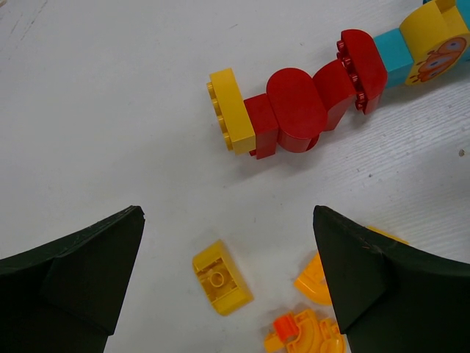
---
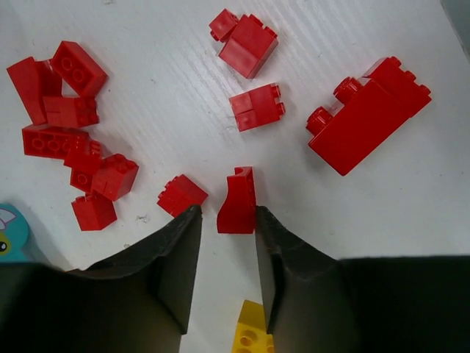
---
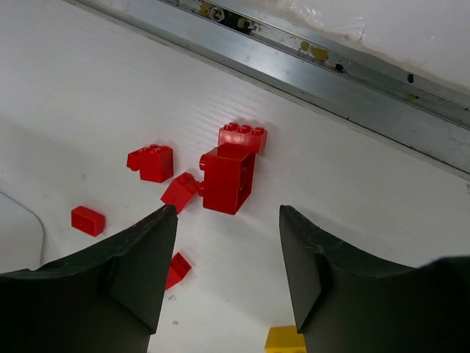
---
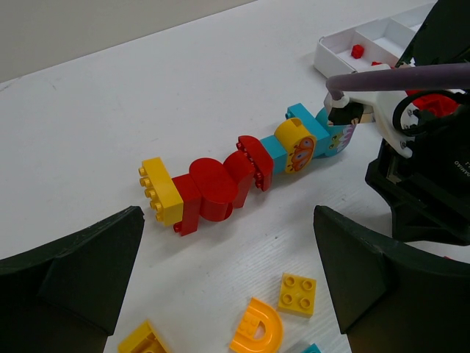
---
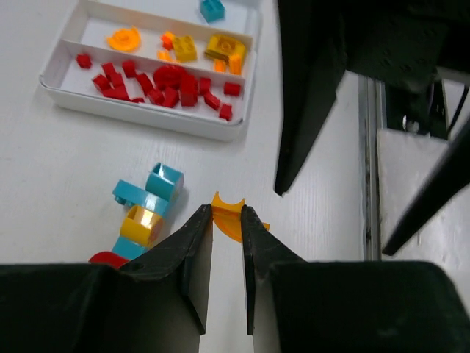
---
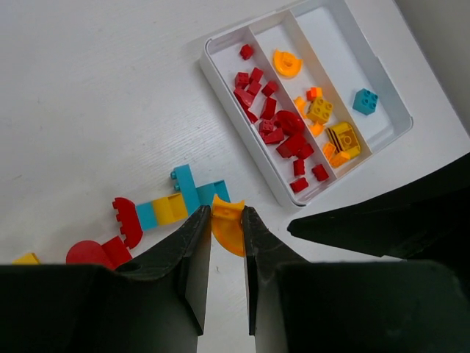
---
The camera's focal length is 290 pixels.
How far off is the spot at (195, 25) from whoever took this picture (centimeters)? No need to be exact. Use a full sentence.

Measured from the camera, the spot at (195, 25) is 43 cm away.

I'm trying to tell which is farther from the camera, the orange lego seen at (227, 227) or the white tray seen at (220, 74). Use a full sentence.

Between the orange lego seen at (227, 227) and the white tray seen at (220, 74), the one lying at greater depth is the white tray.

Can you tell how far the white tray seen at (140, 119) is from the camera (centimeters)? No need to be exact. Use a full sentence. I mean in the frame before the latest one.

The estimated depth of the white tray seen at (140, 119) from the camera is 39 cm.

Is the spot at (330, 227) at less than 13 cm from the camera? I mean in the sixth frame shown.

no

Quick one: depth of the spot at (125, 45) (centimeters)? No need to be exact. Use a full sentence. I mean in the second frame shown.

Seen from the camera, the spot at (125, 45) lies at a depth of 15 cm.

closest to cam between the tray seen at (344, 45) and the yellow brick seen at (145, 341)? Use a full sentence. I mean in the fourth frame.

Comparing the tray seen at (344, 45) and the yellow brick seen at (145, 341), the smaller distance from the camera belongs to the yellow brick.

